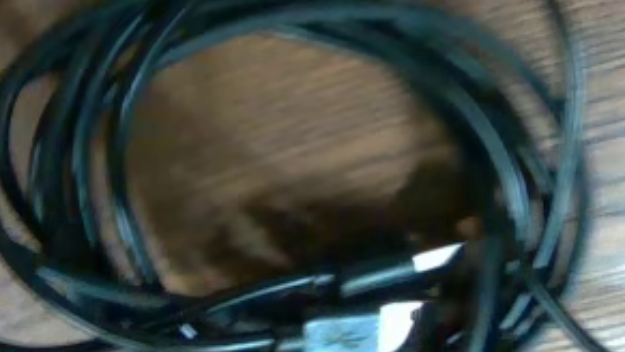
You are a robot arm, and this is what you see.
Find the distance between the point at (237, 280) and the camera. approximately 15.5 cm
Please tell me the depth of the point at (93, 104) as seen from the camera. approximately 13.9 cm
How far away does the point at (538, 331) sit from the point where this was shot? approximately 14.8 cm
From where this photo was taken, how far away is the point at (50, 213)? approximately 14.2 cm
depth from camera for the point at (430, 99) approximately 14.6 cm
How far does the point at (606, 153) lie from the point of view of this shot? approximately 14.8 cm
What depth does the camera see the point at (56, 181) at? approximately 14.1 cm
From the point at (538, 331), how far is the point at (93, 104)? approximately 10.3 cm
